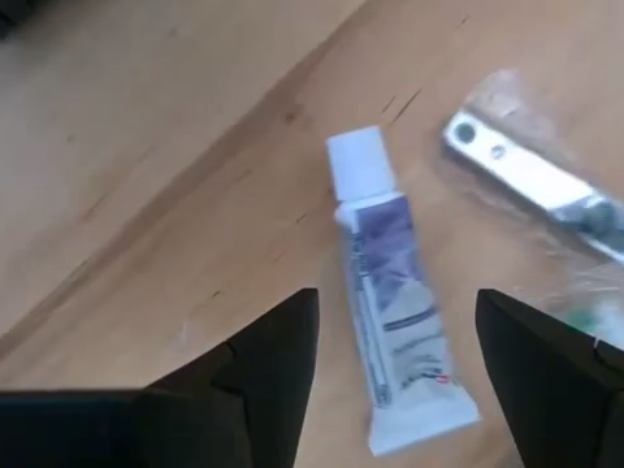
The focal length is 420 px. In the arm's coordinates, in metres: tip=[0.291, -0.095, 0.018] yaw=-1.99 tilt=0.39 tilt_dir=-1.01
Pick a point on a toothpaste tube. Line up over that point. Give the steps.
Toothpaste tube: pixel (389, 299)
Spot straight below the gripper: (390, 304)
Error right in the picture ≈ 0.001 m
Error up in the picture ≈ 0.001 m
Picture right, in the arm's axes = (cos(yaw), sin(yaw)) = (cos(-1.99), sin(-1.99)) = (-0.407, -0.913)
Picture up, in the arm's axes = (-sin(yaw), cos(yaw)) = (0.913, -0.407)
Move = error right * picture right + error up * picture up = 0.001 * (-0.407, -0.913) + 0.001 * (0.913, -0.407) = (0.001, -0.001) m
New position = tip + move = (0.291, -0.095) + (0.001, -0.001) = (0.292, -0.096) m
Distance to move = sqrt(0.001^2 + (-0.001)^2) = 0.001 m
Lined up before moving (within 0.02 m)? 0.001 < 0.02, so yes
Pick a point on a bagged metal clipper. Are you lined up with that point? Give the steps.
Bagged metal clipper: pixel (547, 195)
Spot straight below the gripper: (390, 304)
Error right in the picture ≈ 0.053 m
Error up in the picture ≈ 0.031 m
Picture right, in the arm's axes = (cos(yaw), sin(yaw)) = (cos(-1.99), sin(-1.99)) = (-0.407, -0.913)
Picture up, in the arm's axes = (-sin(yaw), cos(yaw)) = (0.913, -0.407)
Move = error right * picture right + error up * picture up = 0.053 * (-0.407, -0.913) + 0.031 * (0.913, -0.407) = (0.007, -0.061) m
New position = tip + move = (0.291, -0.095) + (0.007, -0.061) = (0.298, -0.156) m
Distance to move = sqrt(0.007^2 + (-0.061)^2) = 0.061 m
Lined up (within 0.02 m)? 0.061 >= 0.02, so no
